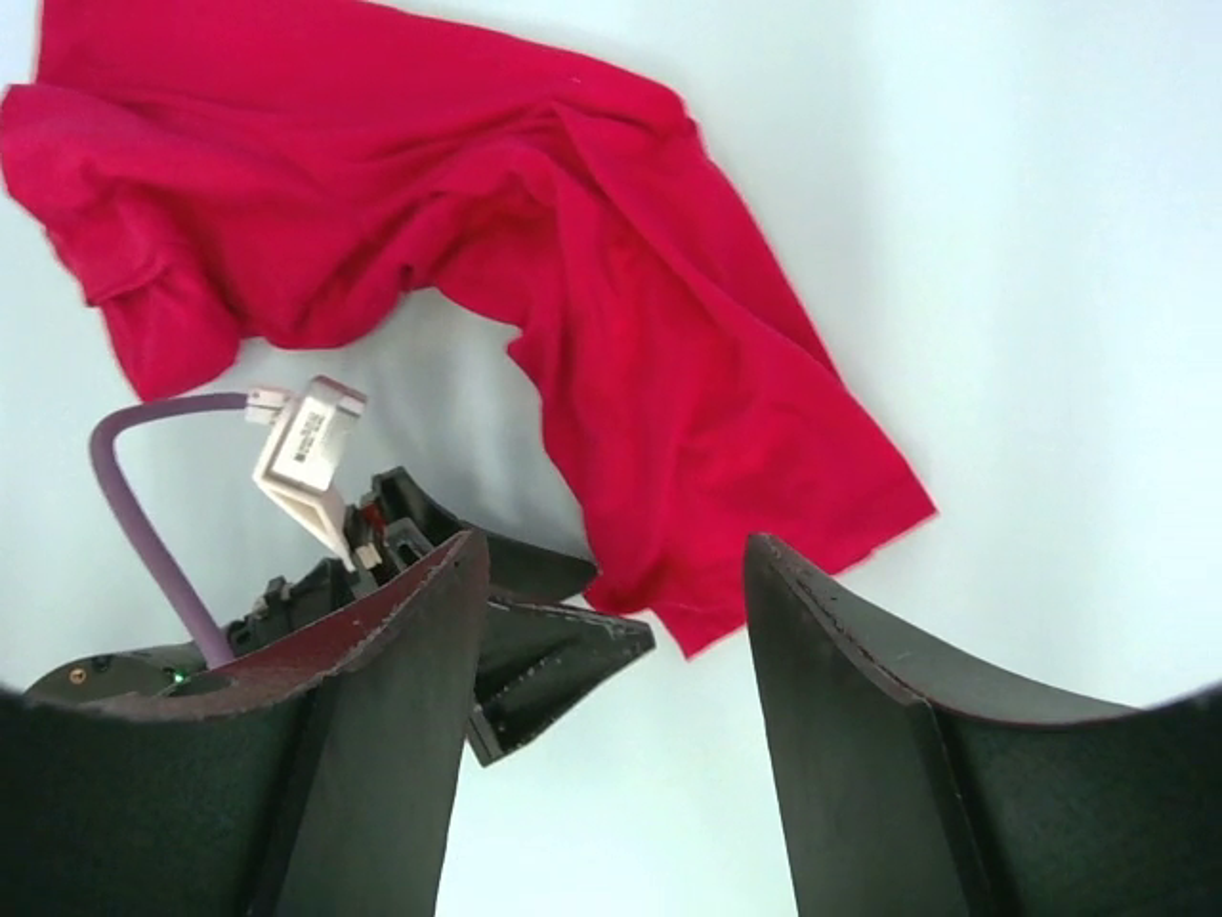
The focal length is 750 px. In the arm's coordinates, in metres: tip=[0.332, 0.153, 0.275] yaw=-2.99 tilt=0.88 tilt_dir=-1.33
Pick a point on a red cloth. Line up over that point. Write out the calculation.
Red cloth: pixel (239, 170)
Where the gripper would land: (666, 489)
Gap right in the picture ~ -0.220 m
Gap up in the picture ~ 0.166 m
Picture right, in the arm's axes = (cos(yaw), sin(yaw)) = (cos(-2.99), sin(-2.99)) = (-0.989, -0.151)
Picture up, in the arm's axes = (-sin(yaw), cos(yaw)) = (0.151, -0.989)
Move = gap right * picture right + gap up * picture up = -0.220 * (-0.989, -0.151) + 0.166 * (0.151, -0.989) = (0.243, -0.131) m
New position = tip + move = (0.332, 0.153) + (0.243, -0.131) = (0.575, 0.022) m
Length of the move = sqrt(0.243**2 + (-0.131)**2) = 0.276 m
Lined up already (within 0.02 m)? 0.276 >= 0.02, so no
